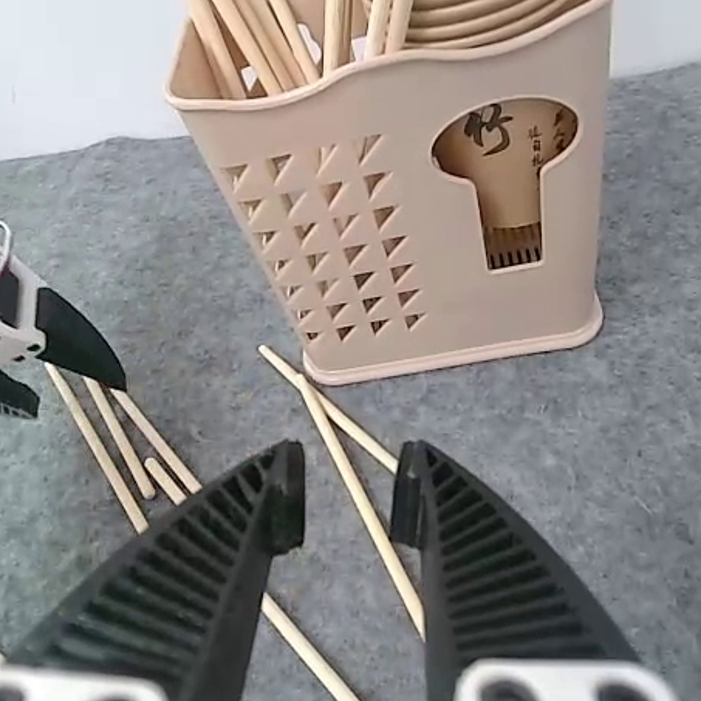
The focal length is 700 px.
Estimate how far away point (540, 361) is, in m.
0.316
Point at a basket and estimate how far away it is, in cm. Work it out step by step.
Position in the image: (359, 237)
Opposite edges: (232, 210), (600, 162)
Apparent size = √((600 − 232)² + (210 − 162)²) = 371 px
Physical size ≈ 13.2 cm
Depth = focal length × physical size ÷ apparent size = 700 × 13.2 ÷ 371 = 24.9 cm
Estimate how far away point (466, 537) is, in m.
0.103
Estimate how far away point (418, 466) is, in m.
0.122
